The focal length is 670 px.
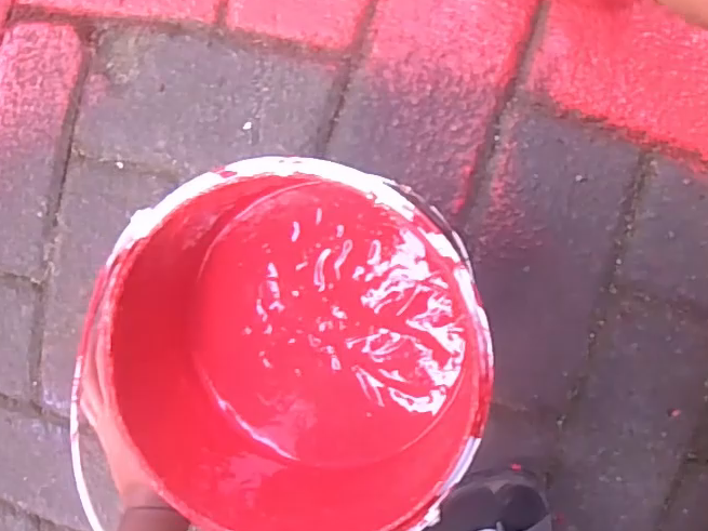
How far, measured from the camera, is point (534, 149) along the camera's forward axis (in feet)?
1.434

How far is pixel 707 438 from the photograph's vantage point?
1.431 feet

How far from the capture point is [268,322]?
388 millimetres

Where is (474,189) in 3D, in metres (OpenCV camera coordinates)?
(0.080, -0.052, 0.444)

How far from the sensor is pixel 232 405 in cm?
40.2

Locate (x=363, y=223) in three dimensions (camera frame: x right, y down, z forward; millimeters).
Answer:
(5, -23, 371)

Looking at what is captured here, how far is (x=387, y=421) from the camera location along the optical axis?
15.09 inches

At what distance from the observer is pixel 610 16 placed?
419 millimetres

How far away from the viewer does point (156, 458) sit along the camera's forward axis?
307mm

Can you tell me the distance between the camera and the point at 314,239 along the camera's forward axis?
1.239 ft

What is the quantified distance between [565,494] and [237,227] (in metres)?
0.306

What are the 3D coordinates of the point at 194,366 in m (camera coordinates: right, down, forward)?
(-0.098, 0.057, 0.394)

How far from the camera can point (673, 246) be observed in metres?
0.428
